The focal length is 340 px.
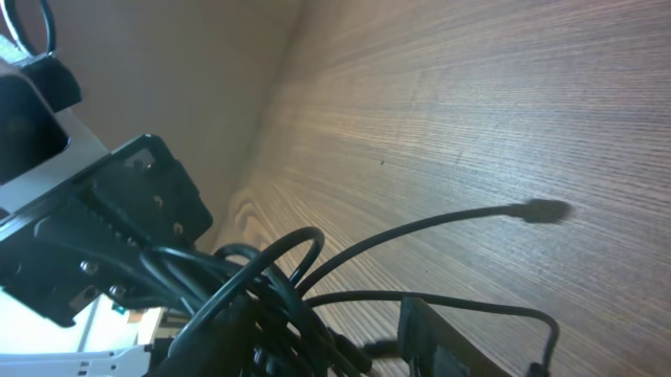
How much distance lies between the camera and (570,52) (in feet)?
0.845

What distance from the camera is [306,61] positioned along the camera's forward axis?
2.456 feet

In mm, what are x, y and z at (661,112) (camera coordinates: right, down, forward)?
(197, -45, 202)

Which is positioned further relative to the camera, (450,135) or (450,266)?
(450,135)

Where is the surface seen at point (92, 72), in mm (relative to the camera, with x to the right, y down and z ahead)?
(-544, -262, 765)

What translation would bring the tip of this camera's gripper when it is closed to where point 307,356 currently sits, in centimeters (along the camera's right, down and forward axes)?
(-0.8, 2.1, 1.7)

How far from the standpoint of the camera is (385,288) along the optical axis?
0.351 m

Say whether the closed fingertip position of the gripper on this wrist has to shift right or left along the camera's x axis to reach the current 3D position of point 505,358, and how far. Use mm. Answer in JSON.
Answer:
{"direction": "right", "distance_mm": 121}

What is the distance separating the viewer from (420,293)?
307 mm

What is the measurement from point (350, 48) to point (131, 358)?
55.0 cm

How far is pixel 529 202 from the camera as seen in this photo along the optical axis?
0.251m

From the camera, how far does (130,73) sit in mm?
793

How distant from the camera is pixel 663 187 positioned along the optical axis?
0.191 metres

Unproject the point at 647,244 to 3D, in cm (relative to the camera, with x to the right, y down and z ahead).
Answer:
(17.7, 3.2, 18.9)

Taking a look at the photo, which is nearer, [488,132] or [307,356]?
[307,356]

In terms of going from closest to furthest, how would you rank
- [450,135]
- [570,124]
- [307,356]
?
[307,356]
[570,124]
[450,135]

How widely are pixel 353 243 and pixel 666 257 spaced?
28.3 centimetres

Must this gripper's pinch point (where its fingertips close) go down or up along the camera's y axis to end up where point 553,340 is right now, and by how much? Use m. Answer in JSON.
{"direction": "down", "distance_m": 0.063}

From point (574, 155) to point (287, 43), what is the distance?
32.24 inches

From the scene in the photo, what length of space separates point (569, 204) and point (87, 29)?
94.3 cm

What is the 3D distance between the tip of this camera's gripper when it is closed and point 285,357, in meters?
0.030

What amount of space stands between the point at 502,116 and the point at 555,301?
0.503 ft

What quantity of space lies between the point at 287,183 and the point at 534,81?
45.1 cm

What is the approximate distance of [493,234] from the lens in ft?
0.879

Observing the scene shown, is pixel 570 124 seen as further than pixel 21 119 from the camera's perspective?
Yes

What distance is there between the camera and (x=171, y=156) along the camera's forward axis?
206mm

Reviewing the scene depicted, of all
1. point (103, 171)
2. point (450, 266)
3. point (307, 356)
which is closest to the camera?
point (307, 356)
